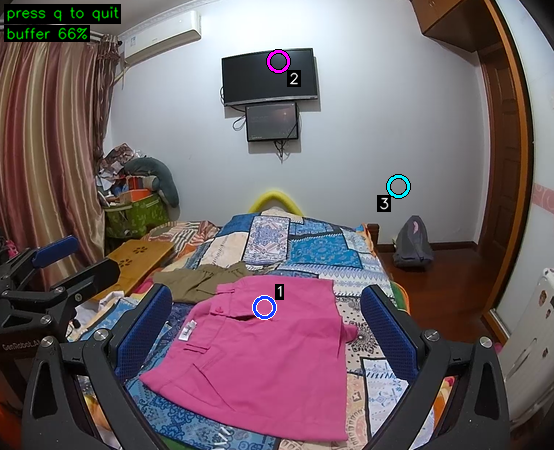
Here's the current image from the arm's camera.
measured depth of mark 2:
1.4 metres
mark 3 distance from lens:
1.7 metres
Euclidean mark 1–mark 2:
1.7 metres
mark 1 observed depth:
0.5 metres
